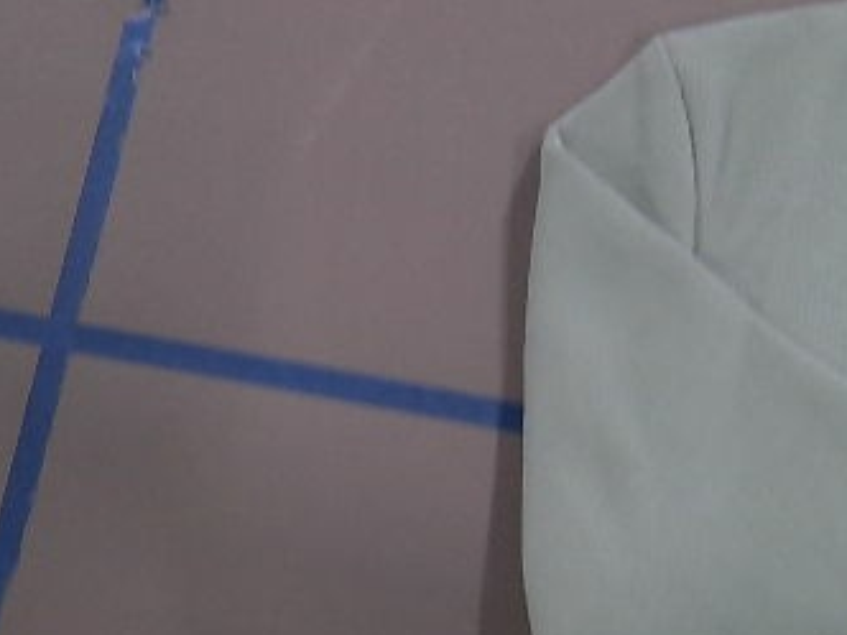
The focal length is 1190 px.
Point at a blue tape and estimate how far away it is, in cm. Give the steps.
Location: (116, 345)
Edges: (78, 336), (522, 418)
Span in pixels = √((522 − 78)² + (418 − 336)²) = 452 px
True span ≈ 14.5 cm
Depth = focal length × true span / span in pixels = 1190 × 14.5 / 452 = 38.2 cm
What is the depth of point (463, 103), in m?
0.398
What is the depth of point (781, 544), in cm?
36.2
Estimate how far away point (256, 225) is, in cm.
38.9
